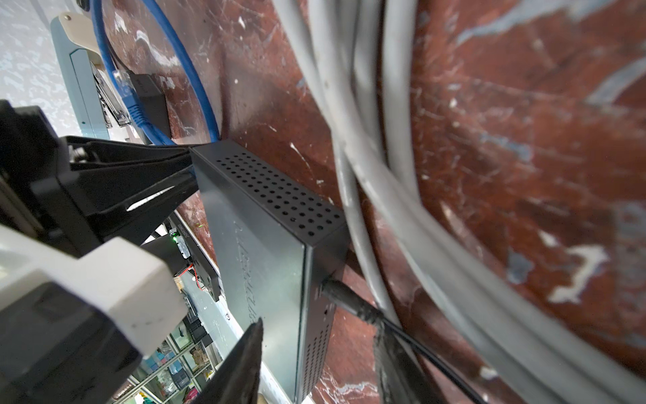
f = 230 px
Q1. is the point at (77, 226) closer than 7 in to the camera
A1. yes

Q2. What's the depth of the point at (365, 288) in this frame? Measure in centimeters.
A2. 10.4 cm

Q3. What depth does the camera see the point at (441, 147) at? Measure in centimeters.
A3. 6.1 cm

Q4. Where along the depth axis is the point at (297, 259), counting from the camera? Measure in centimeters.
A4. 8.3 cm

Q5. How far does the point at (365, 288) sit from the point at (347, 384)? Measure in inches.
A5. 3.6 in

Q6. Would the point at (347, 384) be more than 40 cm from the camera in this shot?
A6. no

